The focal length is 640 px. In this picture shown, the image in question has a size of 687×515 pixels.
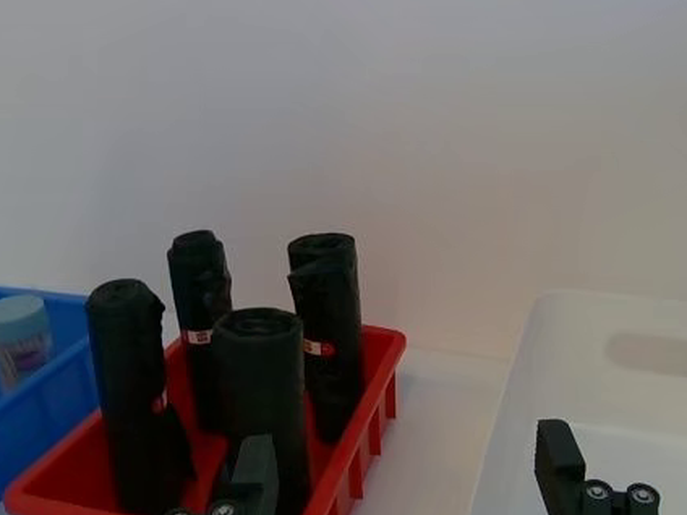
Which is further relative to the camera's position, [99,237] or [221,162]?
[99,237]

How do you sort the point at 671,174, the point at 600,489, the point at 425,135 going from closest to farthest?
1. the point at 600,489
2. the point at 671,174
3. the point at 425,135

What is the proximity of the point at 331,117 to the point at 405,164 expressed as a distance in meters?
0.079

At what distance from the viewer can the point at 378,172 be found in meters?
0.573

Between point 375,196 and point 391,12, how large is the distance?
161 millimetres

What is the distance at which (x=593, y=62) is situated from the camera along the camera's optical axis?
1.547 feet

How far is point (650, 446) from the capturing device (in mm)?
467

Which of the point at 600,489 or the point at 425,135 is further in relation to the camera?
the point at 425,135

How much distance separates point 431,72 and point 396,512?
34.0cm

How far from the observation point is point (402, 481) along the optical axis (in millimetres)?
460

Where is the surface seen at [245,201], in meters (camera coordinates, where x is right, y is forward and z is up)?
(-0.095, 0.636, 0.055)

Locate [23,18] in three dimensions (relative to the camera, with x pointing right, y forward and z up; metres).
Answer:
(-0.311, 0.640, 0.234)

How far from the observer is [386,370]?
47.1cm

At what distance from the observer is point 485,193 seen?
1.786 ft

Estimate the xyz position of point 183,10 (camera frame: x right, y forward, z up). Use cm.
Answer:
(-14.2, 57.9, 22.2)

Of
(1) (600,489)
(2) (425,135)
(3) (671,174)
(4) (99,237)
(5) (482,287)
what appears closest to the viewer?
(1) (600,489)

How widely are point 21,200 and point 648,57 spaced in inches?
25.73

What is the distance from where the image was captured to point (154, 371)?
0.392m

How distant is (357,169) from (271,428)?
0.293 metres

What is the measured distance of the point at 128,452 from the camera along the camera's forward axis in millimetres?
405

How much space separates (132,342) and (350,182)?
27.2cm

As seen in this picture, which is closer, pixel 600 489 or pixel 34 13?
pixel 600 489

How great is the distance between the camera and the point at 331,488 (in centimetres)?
35.9
